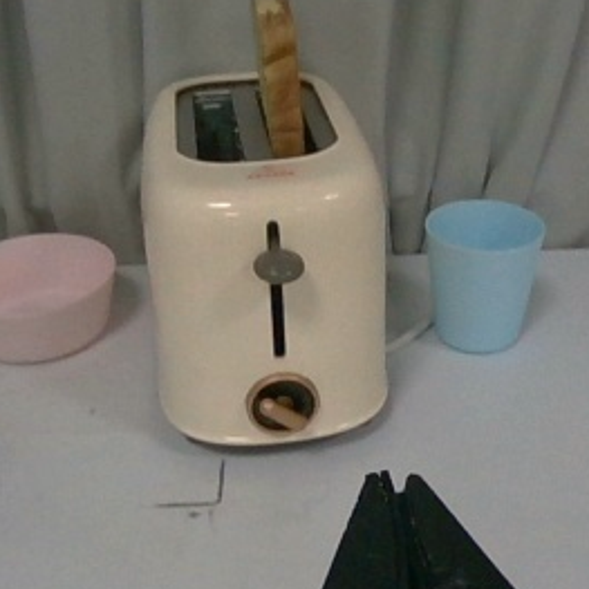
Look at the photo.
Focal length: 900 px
Input: Were the toaster at x=263, y=245 and the blue cup at x=466, y=281 swapped, would the camera then see the blue cup at x=466, y=281 to the right or left of the toaster at x=263, y=245?
Output: left
Input: Could the robot's hand more easily wrap fully around the blue cup at x=466, y=281 than around the toaster at x=263, y=245?
Output: yes
Input: Which side of the toaster at x=263, y=245 is the inner side, facing the blue cup at x=466, y=281, in the image, right or left?
Output: right
Input: If a lid made to fit the blue cup at x=466, y=281 were put over the toaster at x=263, y=245, would it be too small?
Output: yes
